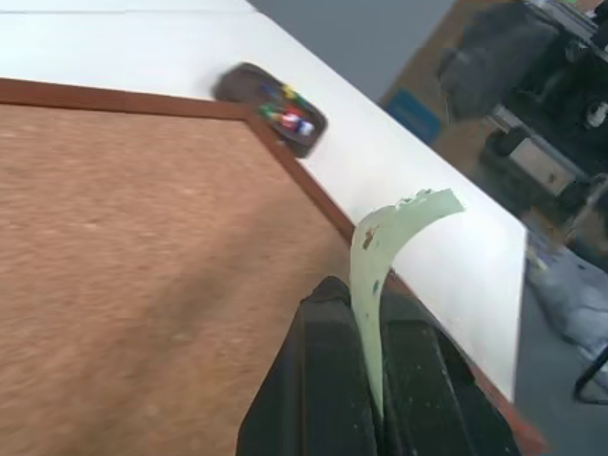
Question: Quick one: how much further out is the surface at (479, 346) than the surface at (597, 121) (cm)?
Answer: 22.3 cm

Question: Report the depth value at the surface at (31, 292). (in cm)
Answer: 17.2 cm

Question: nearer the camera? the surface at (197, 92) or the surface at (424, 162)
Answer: the surface at (197, 92)

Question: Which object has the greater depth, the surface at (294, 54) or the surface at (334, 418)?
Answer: the surface at (294, 54)

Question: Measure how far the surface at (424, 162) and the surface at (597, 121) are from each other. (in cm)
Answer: 48.0 cm

